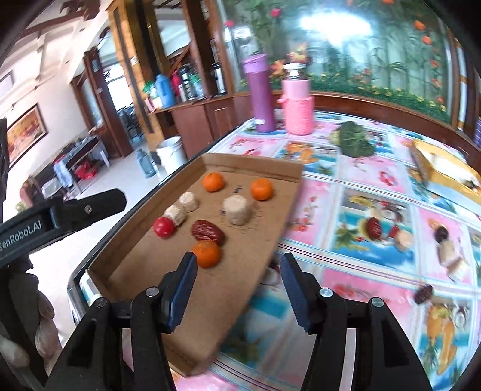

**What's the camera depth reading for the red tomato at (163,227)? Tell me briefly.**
23.6 centimeters, roughly.

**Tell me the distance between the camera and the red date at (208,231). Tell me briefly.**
21.6 centimeters or so.

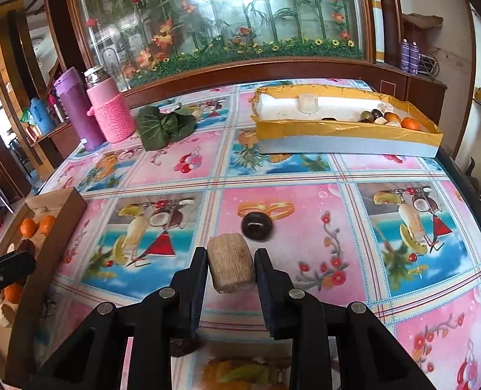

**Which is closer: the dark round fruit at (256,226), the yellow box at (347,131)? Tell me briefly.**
The dark round fruit, it seems.

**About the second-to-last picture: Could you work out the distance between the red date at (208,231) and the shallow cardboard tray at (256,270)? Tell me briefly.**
Close to 7.2 centimeters.

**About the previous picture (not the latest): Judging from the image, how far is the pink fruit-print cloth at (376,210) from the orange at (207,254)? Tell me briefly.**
About 23.9 centimeters.

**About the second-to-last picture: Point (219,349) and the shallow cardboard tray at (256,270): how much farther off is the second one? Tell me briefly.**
The gap is 5.6 centimeters.

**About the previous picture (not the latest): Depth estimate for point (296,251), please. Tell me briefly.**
I'd say 20.3 centimeters.

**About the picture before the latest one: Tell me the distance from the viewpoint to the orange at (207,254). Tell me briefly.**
Approximately 19.1 centimeters.

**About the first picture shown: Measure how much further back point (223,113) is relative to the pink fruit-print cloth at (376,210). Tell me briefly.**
Something like 117.8 centimeters.

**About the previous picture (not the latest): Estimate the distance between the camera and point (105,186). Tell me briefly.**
It's about 229.6 centimeters away.

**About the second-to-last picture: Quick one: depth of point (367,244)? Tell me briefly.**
Somewhere near 18.3 centimeters.

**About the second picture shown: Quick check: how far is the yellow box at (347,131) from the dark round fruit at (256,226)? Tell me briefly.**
That's roughly 16.0 centimeters.

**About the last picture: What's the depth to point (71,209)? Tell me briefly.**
21.6 centimeters, roughly.

